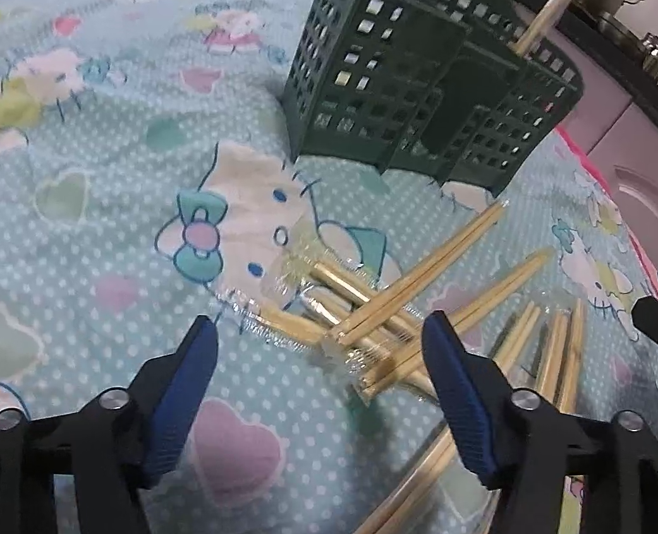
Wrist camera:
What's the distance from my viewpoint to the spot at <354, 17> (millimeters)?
149 millimeters.
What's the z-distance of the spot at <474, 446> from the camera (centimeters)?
7.5 centimeters.
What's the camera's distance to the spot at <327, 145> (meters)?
0.216 meters.
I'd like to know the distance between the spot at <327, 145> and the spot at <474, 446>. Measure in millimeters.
182 millimeters.
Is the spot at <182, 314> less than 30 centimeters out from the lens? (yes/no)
Yes.
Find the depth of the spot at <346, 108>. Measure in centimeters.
19.6 centimeters.
